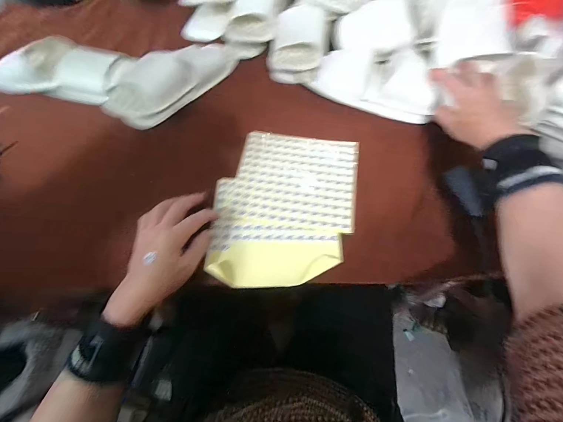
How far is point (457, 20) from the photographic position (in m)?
0.398

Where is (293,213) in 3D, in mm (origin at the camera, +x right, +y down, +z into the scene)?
(17, 3, 368)

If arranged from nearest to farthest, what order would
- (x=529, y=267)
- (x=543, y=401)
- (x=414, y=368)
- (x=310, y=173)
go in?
(x=543, y=401), (x=529, y=267), (x=310, y=173), (x=414, y=368)

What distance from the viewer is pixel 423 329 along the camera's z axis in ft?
3.348

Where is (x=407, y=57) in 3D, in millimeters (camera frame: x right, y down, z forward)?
(203, -247, 437)

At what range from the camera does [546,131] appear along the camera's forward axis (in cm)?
48.8

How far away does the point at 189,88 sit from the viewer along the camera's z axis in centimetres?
46.2

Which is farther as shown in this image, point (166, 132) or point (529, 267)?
point (166, 132)

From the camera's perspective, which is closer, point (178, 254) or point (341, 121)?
point (178, 254)

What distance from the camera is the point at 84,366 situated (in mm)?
281

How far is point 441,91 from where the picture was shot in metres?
0.415

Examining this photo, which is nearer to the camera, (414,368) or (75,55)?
(75,55)

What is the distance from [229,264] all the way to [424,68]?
420 millimetres

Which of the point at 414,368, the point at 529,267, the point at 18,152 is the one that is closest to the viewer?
the point at 529,267

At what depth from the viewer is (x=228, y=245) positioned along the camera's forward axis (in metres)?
0.348

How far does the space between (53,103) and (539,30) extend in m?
0.986

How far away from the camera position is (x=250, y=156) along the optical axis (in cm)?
42.1

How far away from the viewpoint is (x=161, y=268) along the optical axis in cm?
30.4

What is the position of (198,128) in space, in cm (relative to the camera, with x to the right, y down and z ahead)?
(-14.7, -14.7, 47.9)

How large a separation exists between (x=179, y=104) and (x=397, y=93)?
0.365m

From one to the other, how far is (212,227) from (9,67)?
461 mm

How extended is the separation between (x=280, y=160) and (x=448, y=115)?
0.817 feet

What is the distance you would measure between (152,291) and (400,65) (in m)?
0.489
